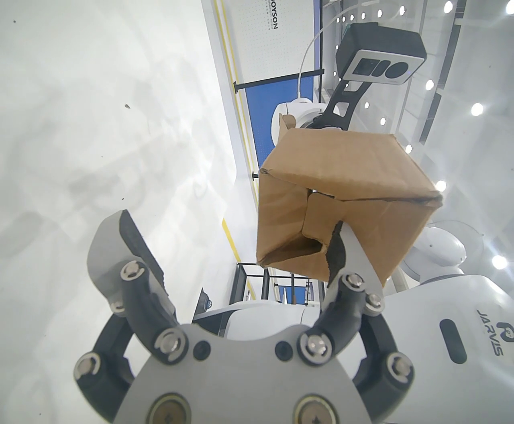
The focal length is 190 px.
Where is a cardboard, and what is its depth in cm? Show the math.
Position in the image: (318, 178)
Endpoints: (259, 189), (427, 220)
Span in the image = sqrt((427 - 259)^2 + (220 - 189)^2) = 171 px
Physical span: about 9.1 cm
Depth = focal length * physical span / span in the image = 190 * 9.1 / 171 = 10.1 cm
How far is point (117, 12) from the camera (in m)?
0.188
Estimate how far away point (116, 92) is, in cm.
19.6
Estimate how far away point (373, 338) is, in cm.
6.9
